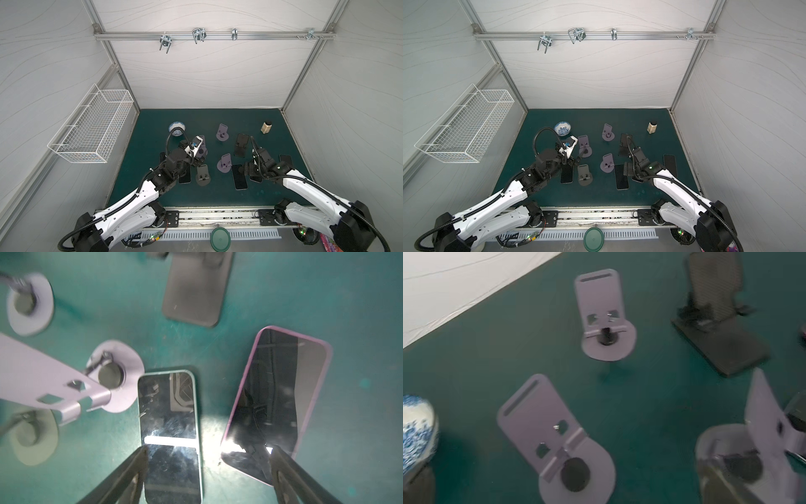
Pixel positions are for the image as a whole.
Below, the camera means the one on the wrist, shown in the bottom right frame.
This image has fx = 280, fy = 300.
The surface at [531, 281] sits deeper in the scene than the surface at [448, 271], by eight centimetres.
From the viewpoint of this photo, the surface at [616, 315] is thirty-nine centimetres away.
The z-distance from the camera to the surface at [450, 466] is thirty-seven centimetres.
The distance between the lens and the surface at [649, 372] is forty centimetres.
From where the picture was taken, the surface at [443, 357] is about forty-eight centimetres away.
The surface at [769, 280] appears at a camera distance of forty-five centimetres.
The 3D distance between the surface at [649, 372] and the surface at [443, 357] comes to thirty-six centimetres.
